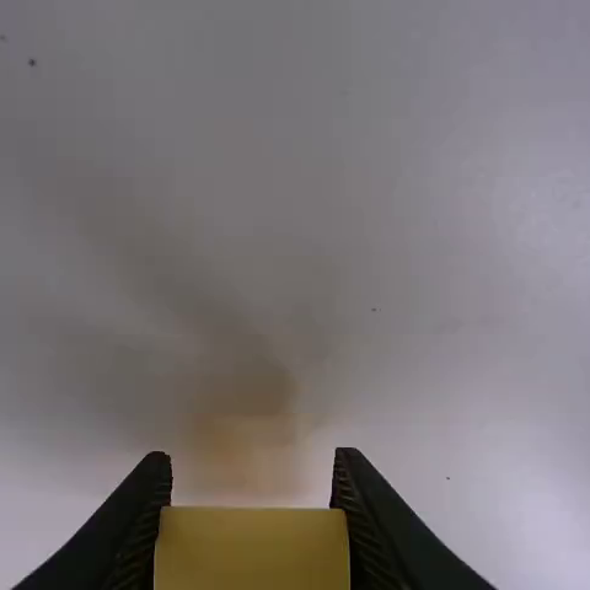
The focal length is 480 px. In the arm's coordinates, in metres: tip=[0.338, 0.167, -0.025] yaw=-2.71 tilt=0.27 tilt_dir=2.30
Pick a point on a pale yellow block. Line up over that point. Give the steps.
Pale yellow block: at (210, 547)
Going straight down, the gripper lands at: (253, 423)
Error right in the image ≈ -0.009 m
Error up in the image ≈ 0.009 m, after correcting for the viewing angle (in raw pixels, the point is below the landing spot)
Image right, in the arm's axes = (cos(yaw), sin(yaw)) = (cos(-2.71), sin(-2.71)) = (-0.908, -0.418)
Image up, in the arm's axes = (-sin(yaw), cos(yaw)) = (0.418, -0.908)
Move = error right · image right + error up · image up = -0.009 · (-0.908, -0.418) + 0.009 · (0.418, -0.908) = (0.012, -0.004) m
New position = tip + move = (0.338, 0.167) + (0.012, -0.004) = (0.350, 0.163) m
Length of the move = √(0.012² + (-0.004)²) = 0.013 m
Already lined up (within 0.02 m)? 0.013 < 0.02, so yes
